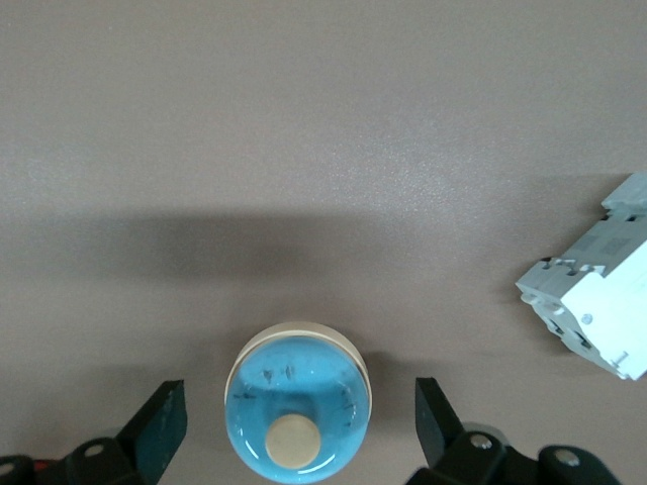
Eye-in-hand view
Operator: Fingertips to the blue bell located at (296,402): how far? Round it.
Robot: 2 cm in a straight line.
